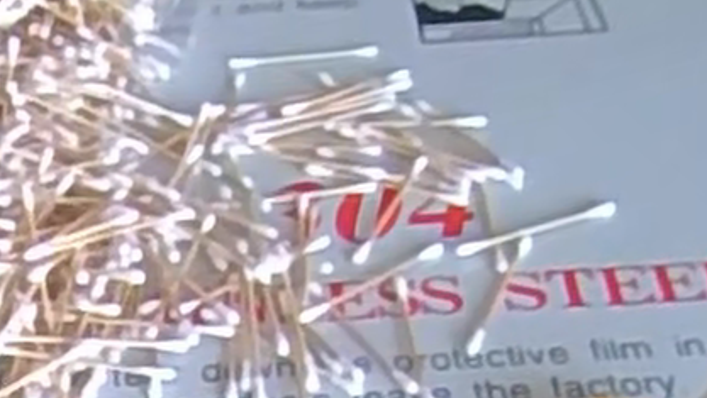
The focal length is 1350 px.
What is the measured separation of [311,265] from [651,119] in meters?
0.265

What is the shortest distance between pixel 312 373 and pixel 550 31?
276 millimetres

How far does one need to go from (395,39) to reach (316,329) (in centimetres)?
21.3

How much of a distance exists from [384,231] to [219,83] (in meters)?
0.143

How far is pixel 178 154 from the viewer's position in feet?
1.952

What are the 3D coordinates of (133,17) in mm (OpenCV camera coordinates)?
(-103, -85, 634)

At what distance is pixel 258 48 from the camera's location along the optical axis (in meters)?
0.693

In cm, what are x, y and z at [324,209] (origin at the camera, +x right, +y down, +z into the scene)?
(-1.2, 0.4, 57.9)

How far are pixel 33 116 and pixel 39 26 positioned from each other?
0.187 feet

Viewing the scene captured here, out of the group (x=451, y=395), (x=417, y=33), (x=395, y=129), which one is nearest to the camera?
(x=451, y=395)

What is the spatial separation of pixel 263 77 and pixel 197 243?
145 millimetres

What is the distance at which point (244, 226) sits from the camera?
0.553 meters

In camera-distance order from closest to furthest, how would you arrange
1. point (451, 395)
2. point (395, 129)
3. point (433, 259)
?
point (451, 395)
point (433, 259)
point (395, 129)

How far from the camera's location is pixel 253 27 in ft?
2.324

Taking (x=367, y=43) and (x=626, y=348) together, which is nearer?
(x=626, y=348)

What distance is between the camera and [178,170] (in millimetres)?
586

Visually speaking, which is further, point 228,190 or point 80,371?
point 228,190

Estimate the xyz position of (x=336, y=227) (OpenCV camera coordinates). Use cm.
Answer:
(-0.7, 1.2, 56.8)

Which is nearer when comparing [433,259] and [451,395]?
[451,395]

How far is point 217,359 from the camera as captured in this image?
0.501 meters

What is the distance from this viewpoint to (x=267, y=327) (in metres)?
0.512

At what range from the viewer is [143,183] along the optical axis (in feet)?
1.848

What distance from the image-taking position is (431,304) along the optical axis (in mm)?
529
